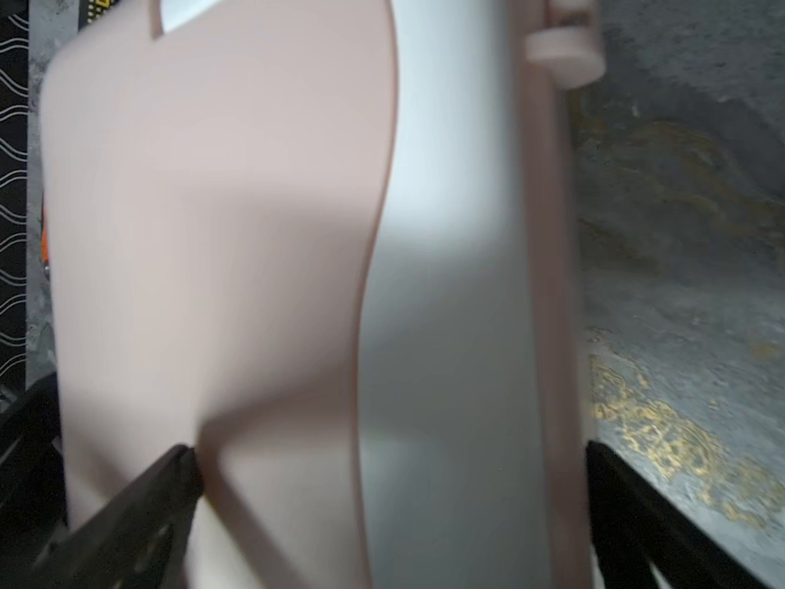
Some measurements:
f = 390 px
Query: To center the gripper's aim on the pink kit at [217, 178], which vertical direction in the camera picture?
Result: up
Query: My fingers vs the pink kit at [217, 178]: how far apart, left to right?
Result: 3.8 centimeters to the left
Query: The pink kit at [217, 178]: how far in front of the fingers, along the direction the hand points?
Result: 1.6 centimeters
